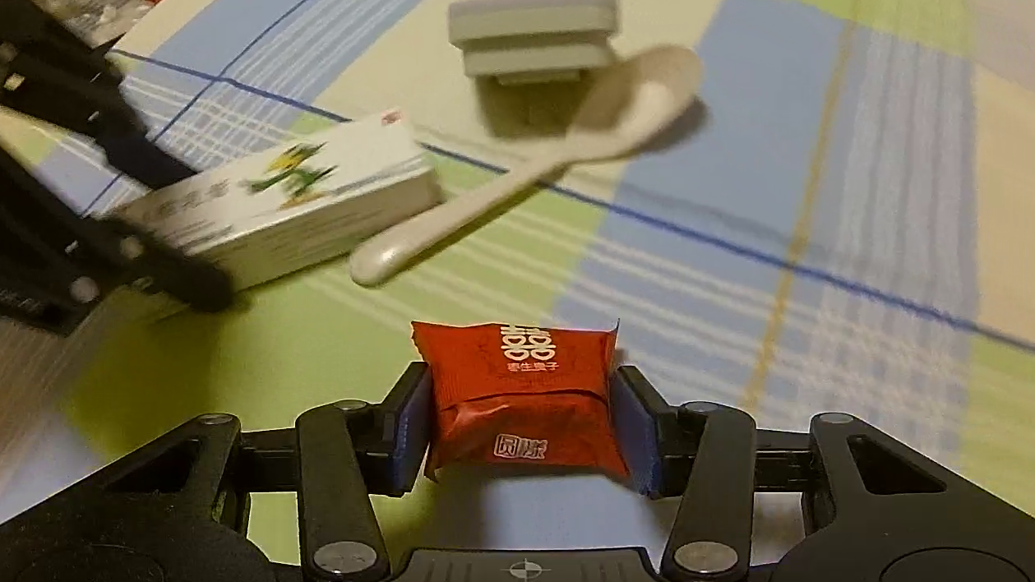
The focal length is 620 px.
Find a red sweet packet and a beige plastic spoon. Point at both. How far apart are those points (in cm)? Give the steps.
Red sweet packet: pixel (519, 396), depth: about 13.3 cm
Beige plastic spoon: pixel (638, 95), depth: about 24.3 cm
Gap in the image plane: about 10.3 cm
Depth gap = 24.3 - 13.3 = 11.0 cm
Total distance = sqrt(gap in the image plane^2 + depth gap^2) = sqrt(10.3^2 + 11.0^2) = 15.1 cm
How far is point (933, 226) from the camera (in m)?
0.203
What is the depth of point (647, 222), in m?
0.215
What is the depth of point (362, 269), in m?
0.207
